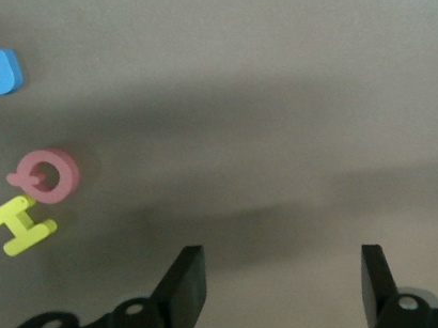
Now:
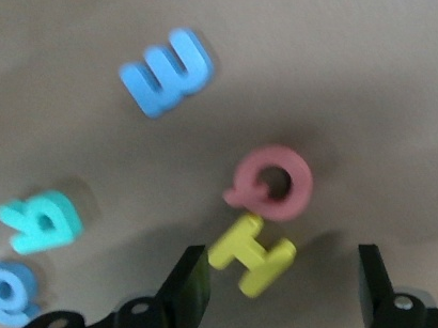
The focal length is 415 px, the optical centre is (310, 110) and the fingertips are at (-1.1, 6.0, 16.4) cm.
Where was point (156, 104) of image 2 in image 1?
out of view
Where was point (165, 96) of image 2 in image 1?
out of view
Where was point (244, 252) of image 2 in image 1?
[12, 221]
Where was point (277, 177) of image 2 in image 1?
[50, 172]
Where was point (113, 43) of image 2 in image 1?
out of view
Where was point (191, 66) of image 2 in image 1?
[2, 76]
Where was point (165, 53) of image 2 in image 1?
out of view
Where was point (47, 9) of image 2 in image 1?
out of view
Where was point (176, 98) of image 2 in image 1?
out of view
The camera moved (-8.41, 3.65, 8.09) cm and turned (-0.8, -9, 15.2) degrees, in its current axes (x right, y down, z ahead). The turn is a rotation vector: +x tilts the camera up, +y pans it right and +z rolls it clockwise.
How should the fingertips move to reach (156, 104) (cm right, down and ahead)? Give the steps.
In image 1: out of view, so can't triangulate
Estimated depth ≈ 17.6 cm
Right of the camera = (x - centre x) * depth / focal length = (156 - 310) * 17.6 / 415 = -6.5 cm
Down from the camera = (y - centre y) * depth / focal length = (104 - 110) * 17.6 / 415 = -0.3 cm
Offset = (right, down, depth) - fingertips = (-6.5, -0.3, 17.6) - (-1.1, 6.0, 16.4) = (-5.4, -6.3, 1.2) cm
Between the fingers? no
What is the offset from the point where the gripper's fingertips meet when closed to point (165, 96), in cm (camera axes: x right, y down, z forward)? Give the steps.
In image 1: out of view, so can't triangulate
Estimated depth ≈ 17.5 cm
Right of the camera = (x - centre x) * depth / focal length = (165 - 310) * 17.5 / 415 = -6.1 cm
Down from the camera = (y - centre y) * depth / focal length = (96 - 110) * 17.5 / 415 = -0.6 cm
Offset = (right, down, depth) - fingertips = (-6.1, -0.6, 17.5) - (-1.1, 6.0, 16.4) = (-5.0, -6.6, 1.1) cm
Between the fingers? no
